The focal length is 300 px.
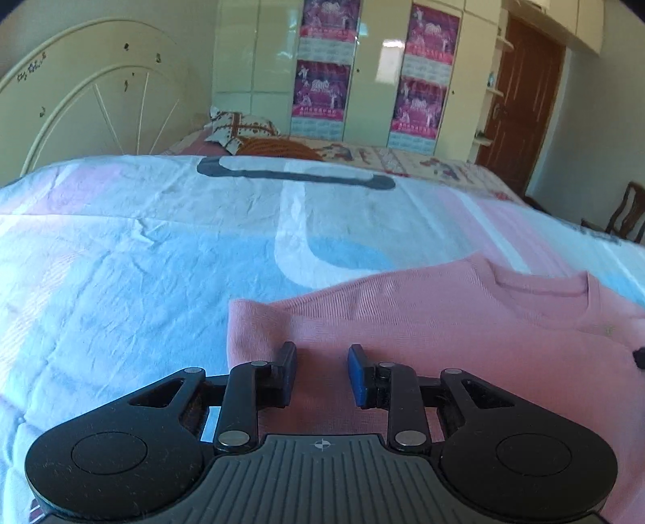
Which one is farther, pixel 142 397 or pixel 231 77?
pixel 231 77

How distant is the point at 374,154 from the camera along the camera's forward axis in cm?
147.7

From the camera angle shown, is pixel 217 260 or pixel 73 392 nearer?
pixel 73 392

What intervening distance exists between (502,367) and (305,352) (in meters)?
0.114

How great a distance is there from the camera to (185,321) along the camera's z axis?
0.157 m

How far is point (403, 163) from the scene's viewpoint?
4.786 feet

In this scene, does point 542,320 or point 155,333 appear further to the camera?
point 542,320

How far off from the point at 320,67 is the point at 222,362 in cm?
215.1

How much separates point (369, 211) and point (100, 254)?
0.791ft

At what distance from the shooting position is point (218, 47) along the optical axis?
1515mm

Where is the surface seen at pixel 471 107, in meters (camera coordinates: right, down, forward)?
(1.154, -1.367, 1.904)

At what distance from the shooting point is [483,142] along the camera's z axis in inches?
90.08

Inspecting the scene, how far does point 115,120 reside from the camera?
0.748 meters

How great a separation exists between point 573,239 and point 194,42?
75.36 inches

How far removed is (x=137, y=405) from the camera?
7.0 centimetres

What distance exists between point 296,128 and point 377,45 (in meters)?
0.862

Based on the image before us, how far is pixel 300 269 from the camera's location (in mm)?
205

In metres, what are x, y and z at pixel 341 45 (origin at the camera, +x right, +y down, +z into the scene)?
(0.117, -1.590, 1.595)

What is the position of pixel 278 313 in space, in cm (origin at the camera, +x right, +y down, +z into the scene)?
(-2.4, 1.7, 15.7)

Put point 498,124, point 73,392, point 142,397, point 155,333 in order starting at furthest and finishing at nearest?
point 498,124 → point 155,333 → point 73,392 → point 142,397

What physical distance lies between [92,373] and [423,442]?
0.509 feet

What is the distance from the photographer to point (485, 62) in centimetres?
163.7

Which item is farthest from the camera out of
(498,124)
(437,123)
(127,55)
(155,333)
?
(498,124)
